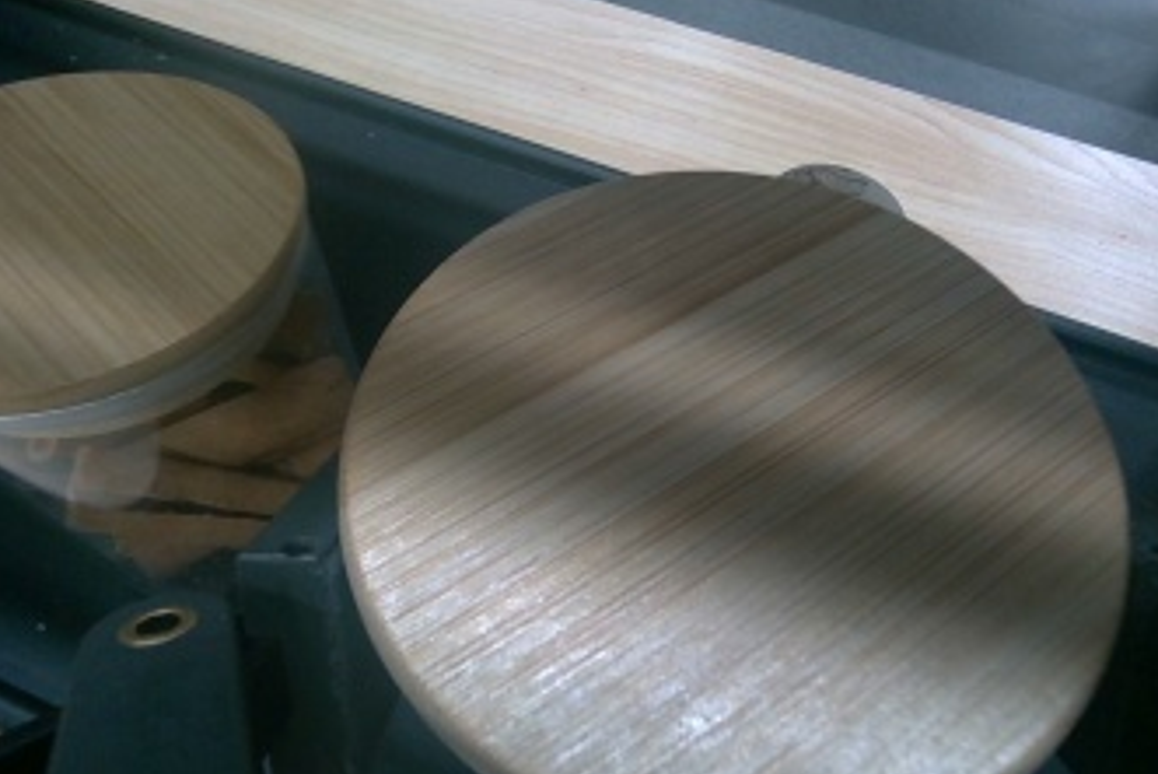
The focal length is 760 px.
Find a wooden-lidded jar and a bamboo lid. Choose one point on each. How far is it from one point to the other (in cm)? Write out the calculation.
Wooden-lidded jar: pixel (110, 330), depth ≈ 9.4 cm
Bamboo lid: pixel (96, 190), depth ≈ 10.6 cm
Gap in the image plane ≈ 2.3 cm
Depth gap = 10.6 − 9.4 = 1.2 cm
Total distance = √(gap in the image plane² + depth gap²) = √(2.3² + 1.2²) = 2.6 cm
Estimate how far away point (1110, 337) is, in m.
0.20
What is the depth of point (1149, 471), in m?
0.19
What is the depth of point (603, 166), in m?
0.22
